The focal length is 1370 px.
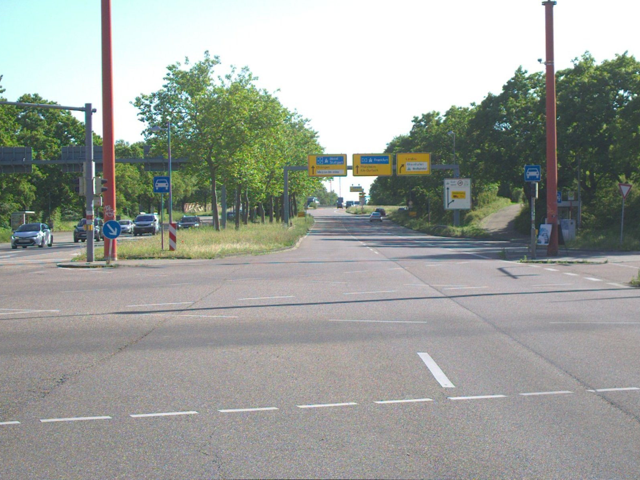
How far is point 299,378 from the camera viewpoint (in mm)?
13235

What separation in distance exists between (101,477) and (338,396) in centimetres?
406

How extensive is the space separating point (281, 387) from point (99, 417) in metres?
2.26

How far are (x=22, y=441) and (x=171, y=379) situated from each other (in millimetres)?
3514

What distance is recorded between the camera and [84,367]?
14242 mm

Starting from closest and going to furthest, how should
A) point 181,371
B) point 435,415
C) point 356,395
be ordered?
1. point 435,415
2. point 356,395
3. point 181,371

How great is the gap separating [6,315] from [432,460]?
44.2ft

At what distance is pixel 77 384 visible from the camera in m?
12.7

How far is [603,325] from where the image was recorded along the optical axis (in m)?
19.6

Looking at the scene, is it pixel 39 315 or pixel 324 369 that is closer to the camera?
pixel 324 369

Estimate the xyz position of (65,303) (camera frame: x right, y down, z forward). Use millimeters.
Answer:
(-4534, 1113, 24399)

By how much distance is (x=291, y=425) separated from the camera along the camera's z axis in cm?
1039

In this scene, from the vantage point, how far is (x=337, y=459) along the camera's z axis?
29.4 ft

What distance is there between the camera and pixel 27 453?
29.7 feet

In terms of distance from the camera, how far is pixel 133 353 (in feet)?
50.8

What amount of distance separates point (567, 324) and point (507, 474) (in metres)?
11.4

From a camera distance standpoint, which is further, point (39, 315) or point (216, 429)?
point (39, 315)

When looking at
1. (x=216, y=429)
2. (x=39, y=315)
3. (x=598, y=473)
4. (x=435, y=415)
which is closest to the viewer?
(x=598, y=473)

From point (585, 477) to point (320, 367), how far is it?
6.05 meters

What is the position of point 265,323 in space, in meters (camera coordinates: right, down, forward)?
(-0.79, 1.19, 19.79)

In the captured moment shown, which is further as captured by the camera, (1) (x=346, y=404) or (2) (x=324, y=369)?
(2) (x=324, y=369)

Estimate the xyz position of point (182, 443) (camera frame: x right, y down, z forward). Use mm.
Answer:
(-964, 1419, 9610)

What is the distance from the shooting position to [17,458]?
29.3 ft
